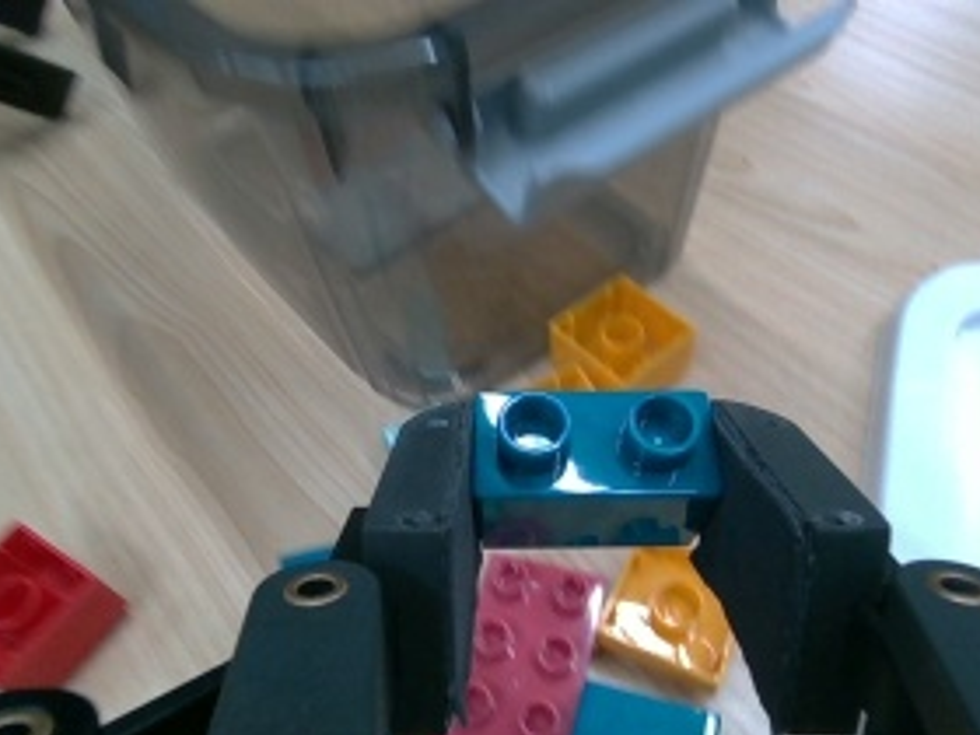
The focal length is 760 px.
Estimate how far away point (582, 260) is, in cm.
22.2
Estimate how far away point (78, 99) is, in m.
0.352
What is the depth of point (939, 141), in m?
0.307
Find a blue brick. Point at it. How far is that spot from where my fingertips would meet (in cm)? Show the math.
Where the fingertips would meet: at (589, 464), depth ≈ 11.2 cm
Blue brick: at (596, 463), depth ≈ 9.5 cm
Forward = object depth - fingertip depth = 9.5 - 11.2 = -1.7 cm
Right of the fingertips ≈ 0.0 cm
Down from the fingertips ≈ -0.1 cm
Straight-line distance = sqrt(forward^2 + right^2 + down^2) = sqrt((-1.7)^2 + 0.0^2 + (-0.1)^2) = 1.7 cm
